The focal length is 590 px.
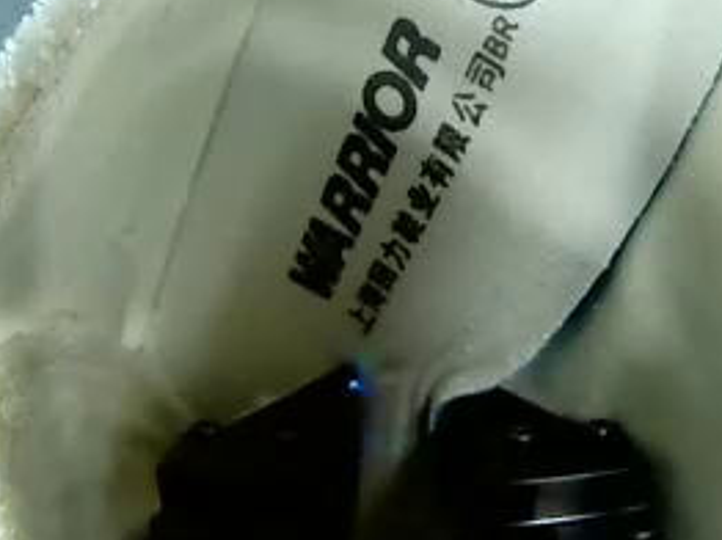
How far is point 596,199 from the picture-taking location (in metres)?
0.076

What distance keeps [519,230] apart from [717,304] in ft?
0.104

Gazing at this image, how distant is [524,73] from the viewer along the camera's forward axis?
73 mm

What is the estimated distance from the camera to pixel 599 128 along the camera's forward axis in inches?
2.82

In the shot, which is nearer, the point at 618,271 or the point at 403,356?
the point at 618,271

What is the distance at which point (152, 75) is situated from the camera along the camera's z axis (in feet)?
0.247

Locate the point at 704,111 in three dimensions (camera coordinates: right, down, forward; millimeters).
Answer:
(42, -18, 61)

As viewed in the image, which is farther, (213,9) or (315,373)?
(315,373)

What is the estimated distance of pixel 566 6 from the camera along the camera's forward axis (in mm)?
66

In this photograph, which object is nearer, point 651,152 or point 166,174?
point 651,152

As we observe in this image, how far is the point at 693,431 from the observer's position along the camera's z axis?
0.064 m

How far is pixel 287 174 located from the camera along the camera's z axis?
0.094 meters

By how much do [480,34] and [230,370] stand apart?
0.075m

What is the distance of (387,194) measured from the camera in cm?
9.0

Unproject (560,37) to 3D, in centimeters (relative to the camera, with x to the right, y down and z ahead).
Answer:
(2.6, -3.0, 6.8)

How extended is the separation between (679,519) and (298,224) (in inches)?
2.93

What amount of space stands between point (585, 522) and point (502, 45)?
6.5cm

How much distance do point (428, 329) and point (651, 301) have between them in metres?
0.037

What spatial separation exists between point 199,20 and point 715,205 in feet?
0.239

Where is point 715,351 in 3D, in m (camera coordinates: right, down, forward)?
(0.042, 0.011, 0.061)

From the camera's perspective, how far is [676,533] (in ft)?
0.213
